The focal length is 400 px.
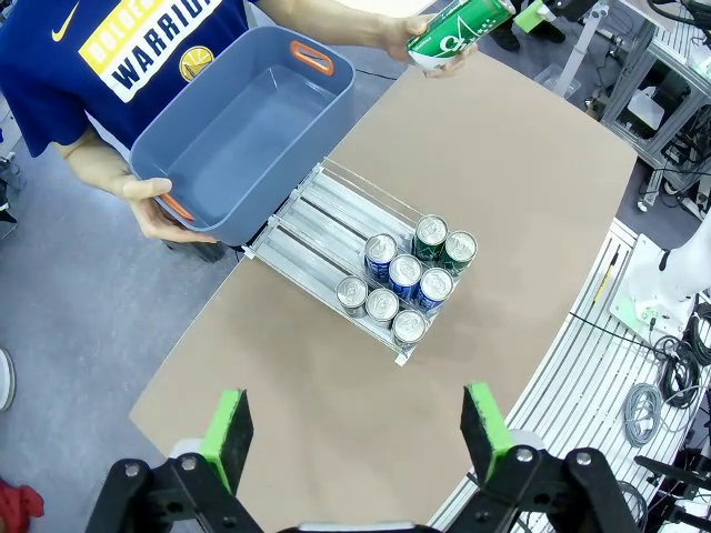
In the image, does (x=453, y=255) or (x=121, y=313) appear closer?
(x=453, y=255)

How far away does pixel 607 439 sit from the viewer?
29.49 inches

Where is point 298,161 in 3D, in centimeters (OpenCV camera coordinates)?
(-7.7, -14.3, 51.1)

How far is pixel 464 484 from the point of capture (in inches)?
29.21

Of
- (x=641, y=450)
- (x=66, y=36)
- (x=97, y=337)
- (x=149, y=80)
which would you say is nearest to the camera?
(x=66, y=36)

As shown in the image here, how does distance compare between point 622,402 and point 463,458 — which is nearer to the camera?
point 463,458

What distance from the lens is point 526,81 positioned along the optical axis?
0.867m

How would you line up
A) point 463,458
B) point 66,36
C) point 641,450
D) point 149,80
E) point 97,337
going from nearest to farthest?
point 66,36, point 149,80, point 463,458, point 641,450, point 97,337

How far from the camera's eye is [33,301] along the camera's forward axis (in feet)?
5.750

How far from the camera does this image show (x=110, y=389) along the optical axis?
1.602 meters

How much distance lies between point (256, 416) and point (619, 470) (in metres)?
0.840

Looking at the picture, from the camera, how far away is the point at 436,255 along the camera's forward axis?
2.197 feet

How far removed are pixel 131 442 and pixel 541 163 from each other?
1.923 m

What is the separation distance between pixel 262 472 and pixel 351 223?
51.4 centimetres

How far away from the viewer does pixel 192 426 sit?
2.310 feet

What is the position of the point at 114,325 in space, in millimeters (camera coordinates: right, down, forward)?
(-1180, 272, 1693)

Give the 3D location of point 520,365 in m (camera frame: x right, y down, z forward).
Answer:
(0.307, 0.180, 0.694)

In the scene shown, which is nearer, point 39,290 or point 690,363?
point 690,363

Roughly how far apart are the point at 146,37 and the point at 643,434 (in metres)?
1.278

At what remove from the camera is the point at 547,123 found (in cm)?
82.8

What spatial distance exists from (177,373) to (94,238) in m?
1.575

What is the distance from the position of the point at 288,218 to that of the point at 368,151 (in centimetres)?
22.3

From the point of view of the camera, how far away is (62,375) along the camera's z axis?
5.331ft
